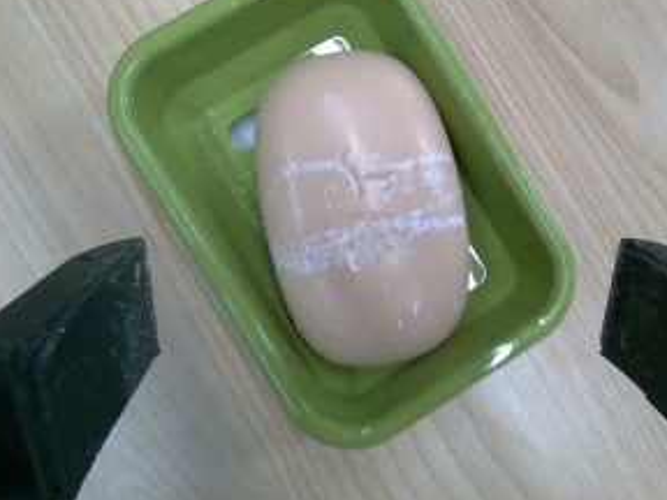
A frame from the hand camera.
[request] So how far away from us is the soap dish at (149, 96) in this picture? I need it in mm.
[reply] Approx. 142 mm
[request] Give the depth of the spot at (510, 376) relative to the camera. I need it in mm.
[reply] Approx. 174 mm
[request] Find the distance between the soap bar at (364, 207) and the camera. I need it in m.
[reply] Approx. 0.132 m
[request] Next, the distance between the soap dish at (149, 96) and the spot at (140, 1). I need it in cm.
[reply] Approx. 5.3 cm
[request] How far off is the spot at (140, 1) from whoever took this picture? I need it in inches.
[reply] Approx. 6.8 in
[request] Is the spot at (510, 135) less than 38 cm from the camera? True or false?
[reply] True
